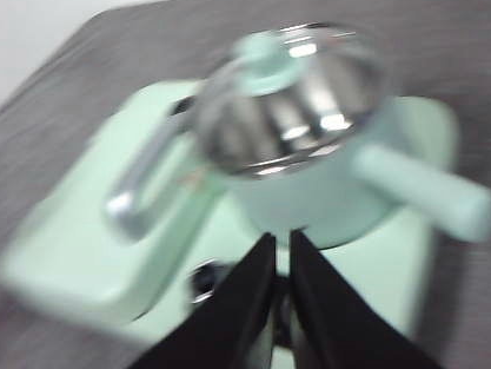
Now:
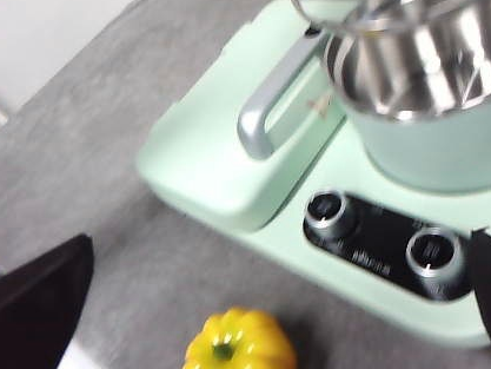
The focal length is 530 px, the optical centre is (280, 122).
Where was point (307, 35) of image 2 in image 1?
[175, 115]
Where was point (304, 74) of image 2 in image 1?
[175, 151]
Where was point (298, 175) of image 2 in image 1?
[177, 253]
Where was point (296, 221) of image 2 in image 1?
[177, 301]
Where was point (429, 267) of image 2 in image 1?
hidden
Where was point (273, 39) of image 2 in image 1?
[144, 123]
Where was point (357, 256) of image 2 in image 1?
hidden
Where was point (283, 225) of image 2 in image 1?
[164, 308]
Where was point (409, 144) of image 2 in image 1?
[276, 201]
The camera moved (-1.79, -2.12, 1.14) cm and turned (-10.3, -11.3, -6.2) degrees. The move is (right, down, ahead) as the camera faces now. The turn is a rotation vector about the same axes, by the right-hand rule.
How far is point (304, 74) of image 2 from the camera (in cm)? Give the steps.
In image 1: (175, 151)
Lens distortion: small
With the camera's turn undone = (175, 151) rotated by (10.3, 11.3, 6.2) degrees = (283, 50)
Shift in y = 50 − 74 = -24 px
Pixels from centre = 50 − 122 = -72 px
Depth = (focal length × move down − pixels from centre × move ahead) ÷ shift = (530 × (-2.12) − (-72) × 1.14) ÷ (-24) = (-1123.6 − (-82.08)) ÷ (-24) = -1041.52 ÷ (-24) = 43.4 cm
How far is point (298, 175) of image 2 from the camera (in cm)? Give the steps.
In image 1: (177, 253)
Lens distortion: small
With the camera's turn undone = (177, 253) rotated by (10.3, 11.3, 6.2) degrees = (276, 148)
Shift in y = 148 − 175 = -27 px
Pixels from centre = 148 − 122 = 26 px
Depth = (focal length × move down − pixels from centre × move ahead) ÷ shift = (530 × (-2.12) − 26 × 1.14) ÷ (-27) = (-1123.6 − 29.64) ÷ (-27) = -1153.24 ÷ (-27) = 42.7 cm
